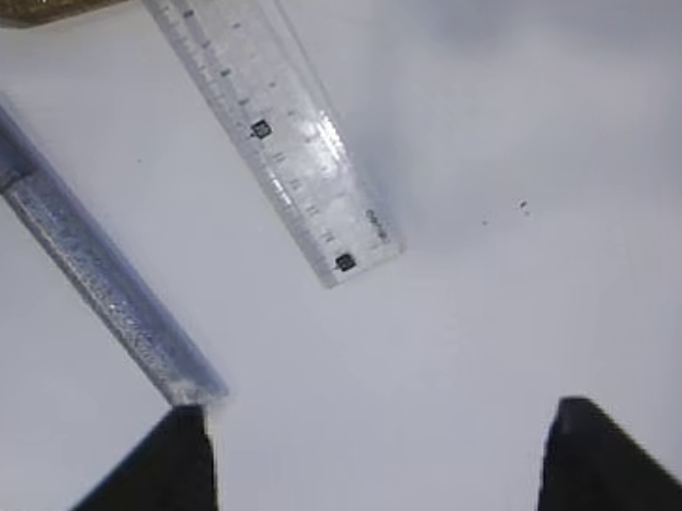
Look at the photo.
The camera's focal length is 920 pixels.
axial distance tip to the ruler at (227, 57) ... 0.180m
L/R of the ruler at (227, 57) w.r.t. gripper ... left
